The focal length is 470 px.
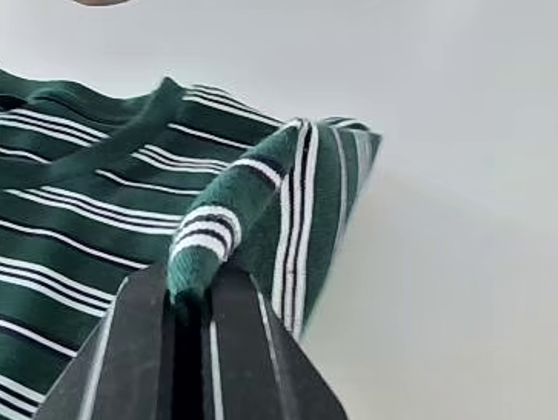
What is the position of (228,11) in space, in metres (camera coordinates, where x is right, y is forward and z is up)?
(-0.033, 0.299, 0.123)

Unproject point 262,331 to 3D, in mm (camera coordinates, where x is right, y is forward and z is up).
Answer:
(-3, 69, -18)

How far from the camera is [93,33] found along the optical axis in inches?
10.97

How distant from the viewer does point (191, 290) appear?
0.248ft

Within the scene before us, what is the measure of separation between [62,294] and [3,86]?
0.437 ft

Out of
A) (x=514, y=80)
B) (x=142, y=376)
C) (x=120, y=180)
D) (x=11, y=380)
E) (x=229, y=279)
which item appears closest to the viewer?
(x=142, y=376)

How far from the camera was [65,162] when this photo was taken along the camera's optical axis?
0.599 ft

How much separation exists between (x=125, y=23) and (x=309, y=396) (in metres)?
0.285

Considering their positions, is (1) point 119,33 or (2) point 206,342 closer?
(2) point 206,342

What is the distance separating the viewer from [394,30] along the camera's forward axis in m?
0.281

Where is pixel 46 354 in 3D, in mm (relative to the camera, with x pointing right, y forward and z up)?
(-67, 125, -42)

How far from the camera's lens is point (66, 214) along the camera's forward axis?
162 mm

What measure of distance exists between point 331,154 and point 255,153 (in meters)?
0.030

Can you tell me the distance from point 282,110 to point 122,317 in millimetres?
173

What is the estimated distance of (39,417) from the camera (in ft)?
0.185

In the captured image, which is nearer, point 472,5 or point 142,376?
point 142,376

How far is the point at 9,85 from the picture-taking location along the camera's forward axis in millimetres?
215

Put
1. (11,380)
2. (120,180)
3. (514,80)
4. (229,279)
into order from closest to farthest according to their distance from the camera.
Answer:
(229,279) → (11,380) → (120,180) → (514,80)

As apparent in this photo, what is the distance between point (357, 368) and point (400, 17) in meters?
0.225

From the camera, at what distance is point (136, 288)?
76 millimetres

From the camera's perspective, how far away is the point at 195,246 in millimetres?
83

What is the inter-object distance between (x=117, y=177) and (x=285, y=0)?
0.614ft

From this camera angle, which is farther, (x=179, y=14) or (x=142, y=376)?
(x=179, y=14)
